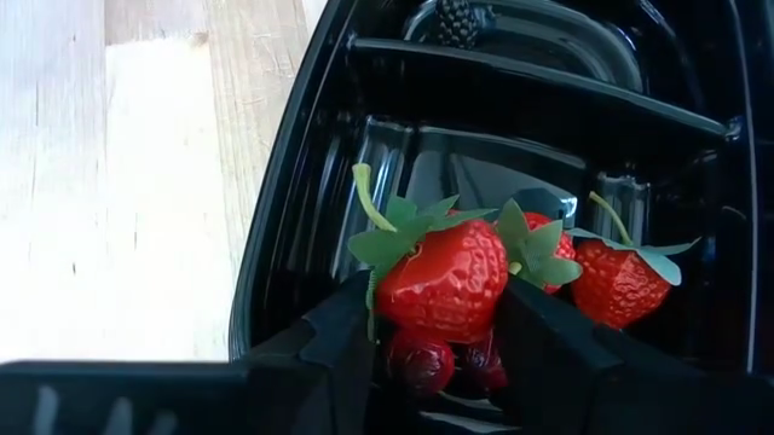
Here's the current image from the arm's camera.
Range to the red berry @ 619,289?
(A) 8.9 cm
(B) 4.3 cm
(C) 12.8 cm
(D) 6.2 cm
C
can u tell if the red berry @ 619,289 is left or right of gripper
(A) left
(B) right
B
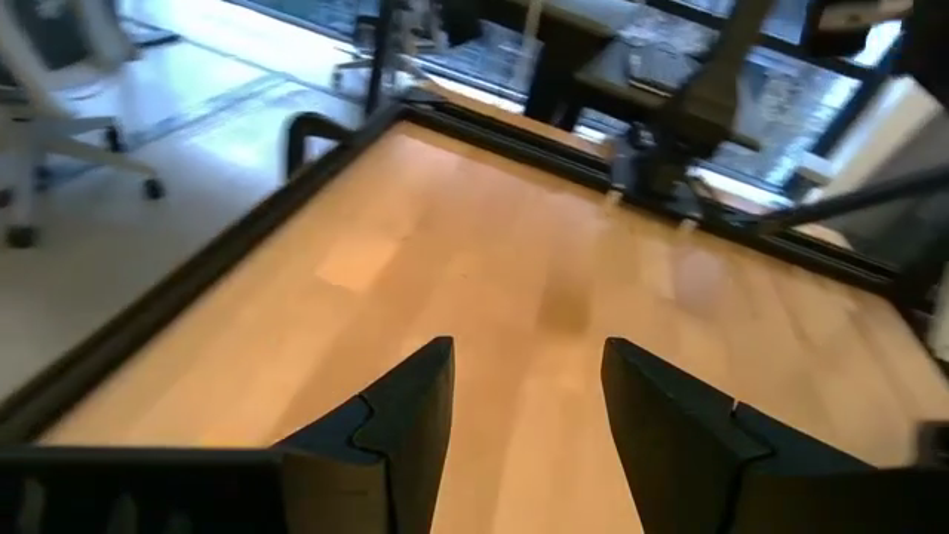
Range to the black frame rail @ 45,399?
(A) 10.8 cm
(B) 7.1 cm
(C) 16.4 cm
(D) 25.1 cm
D
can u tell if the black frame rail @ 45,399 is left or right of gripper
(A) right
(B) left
B
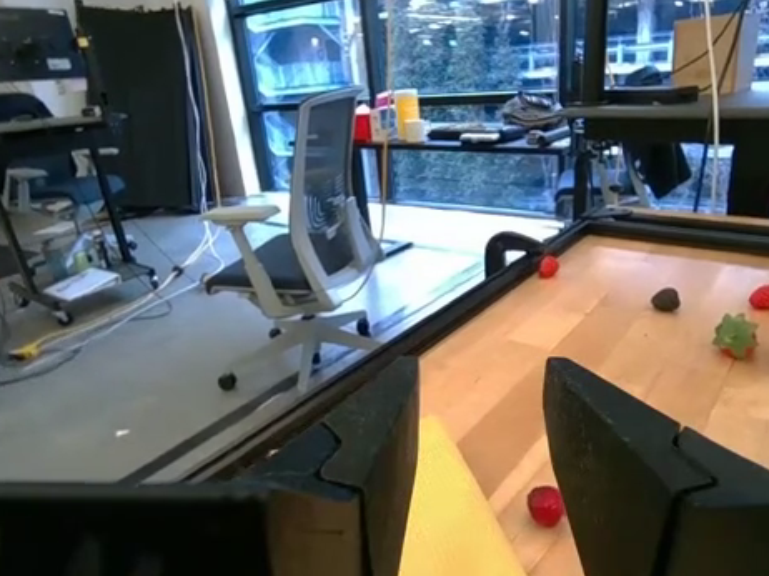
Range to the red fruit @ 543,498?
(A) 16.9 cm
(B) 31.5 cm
B
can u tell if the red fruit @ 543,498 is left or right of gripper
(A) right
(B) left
A
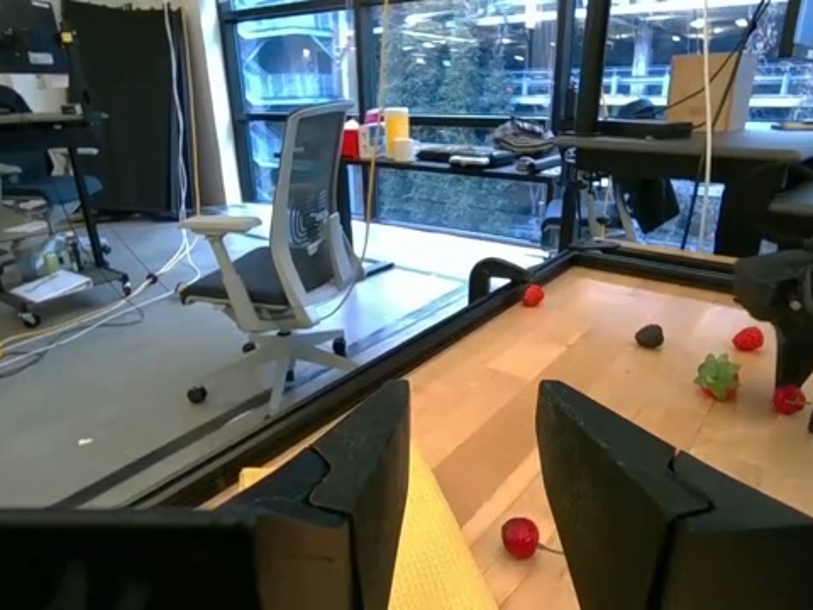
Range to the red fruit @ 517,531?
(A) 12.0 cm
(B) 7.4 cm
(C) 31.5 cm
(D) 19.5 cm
C
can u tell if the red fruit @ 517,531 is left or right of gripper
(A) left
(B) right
B
